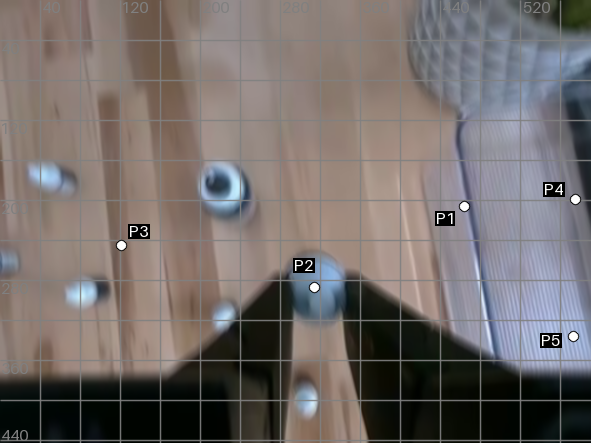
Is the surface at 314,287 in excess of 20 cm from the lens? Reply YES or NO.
NO
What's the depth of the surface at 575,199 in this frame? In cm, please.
34.8
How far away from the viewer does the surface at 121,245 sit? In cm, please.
33.3
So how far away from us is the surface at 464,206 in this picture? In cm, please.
34.5
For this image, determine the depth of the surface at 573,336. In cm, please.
33.7
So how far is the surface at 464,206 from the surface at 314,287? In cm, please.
28.2
